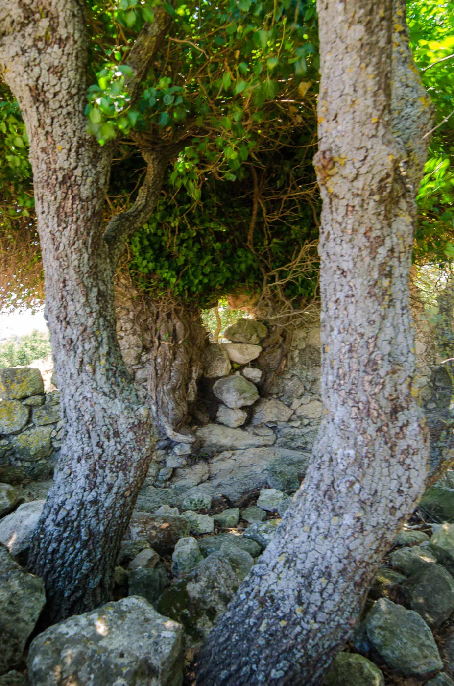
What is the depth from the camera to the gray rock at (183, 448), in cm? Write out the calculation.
Edge pixels: (172, 449), (191, 449)
Physical span parallel to the image plane ≈ 22.9 cm
Span in the image = 191 − 172 = 19 px
Focal length ≈ 430 px
Depth = focal length × physical span ÷ span in the image = 430 × 22.9 ÷ 19 = 518.3 cm
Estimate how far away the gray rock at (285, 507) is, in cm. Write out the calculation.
Edge pixels: (293, 495), (279, 515)
Physical span parallel to the image plane ≈ 20.4 cm
Span in the image = √((293 − 279)² + (515 − 495)²) = 24 px
Depth = focal length × physical span ÷ span in the image = 430 × 20.4 ÷ 24 = 365.5 cm
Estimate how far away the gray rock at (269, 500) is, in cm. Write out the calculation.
Edge pixels: (260, 491), (284, 498)
Physical span parallel to the image plane ≈ 24.9 cm
Span in the image = √((284 − 260)² + (498 − 491)²) = 25 px
Depth = focal length × physical span ÷ span in the image = 430 × 24.9 ÷ 25 = 428.3 cm
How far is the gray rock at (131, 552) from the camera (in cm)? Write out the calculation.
Edge pixels: (115, 564), (147, 540)
Physical span parallel to the image plane ≈ 26.5 cm
Span in the image = √((147 − 115)² + (564 − 540)²) = 40 px
Depth = focal length × physical span ÷ span in the image = 430 × 26.5 ÷ 40 = 284.9 cm
